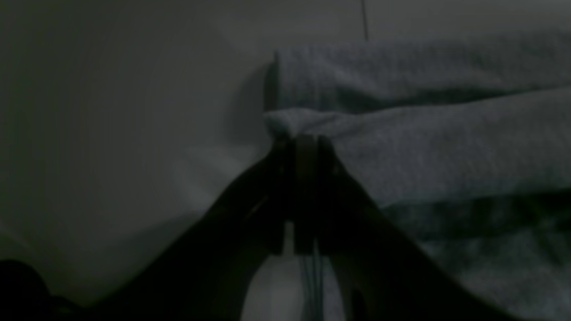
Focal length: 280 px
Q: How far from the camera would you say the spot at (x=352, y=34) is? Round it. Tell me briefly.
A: Roughly 16 centimeters from the viewpoint.
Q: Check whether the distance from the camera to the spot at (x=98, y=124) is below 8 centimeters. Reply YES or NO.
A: NO
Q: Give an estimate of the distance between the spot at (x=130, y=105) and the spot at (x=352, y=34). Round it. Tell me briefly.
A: Looks like 13 centimeters.
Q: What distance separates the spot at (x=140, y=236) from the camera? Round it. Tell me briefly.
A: 17 centimeters or so.
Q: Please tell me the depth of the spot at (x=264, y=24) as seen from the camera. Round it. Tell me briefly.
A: The camera is 16 centimeters from the spot at (x=264, y=24).
